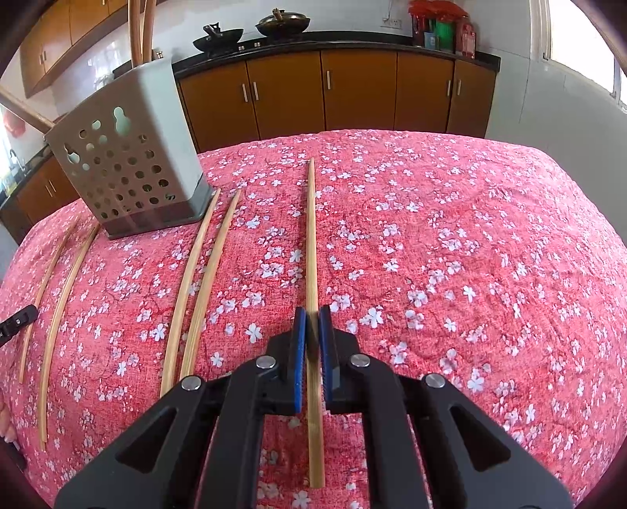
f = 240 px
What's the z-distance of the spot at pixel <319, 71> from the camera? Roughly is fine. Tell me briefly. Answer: Approximately 39 inches.
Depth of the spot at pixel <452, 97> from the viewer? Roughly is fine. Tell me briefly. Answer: I'd estimate 42 inches.
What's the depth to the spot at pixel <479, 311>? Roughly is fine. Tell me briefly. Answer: Roughly 5 inches.
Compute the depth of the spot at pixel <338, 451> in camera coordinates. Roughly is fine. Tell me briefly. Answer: Roughly 3 inches.
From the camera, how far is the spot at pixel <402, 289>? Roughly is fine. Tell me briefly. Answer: Roughly 5 inches from the viewpoint.
